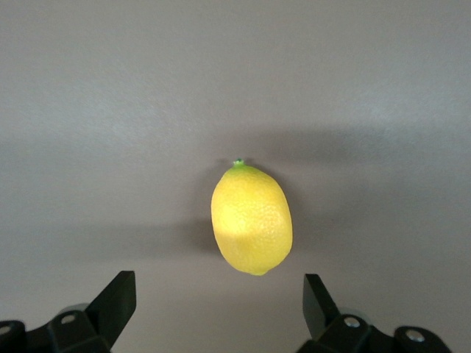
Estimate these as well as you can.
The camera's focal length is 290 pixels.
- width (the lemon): 2.3 inches
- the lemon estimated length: 3.6 inches
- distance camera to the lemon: 8.0 inches
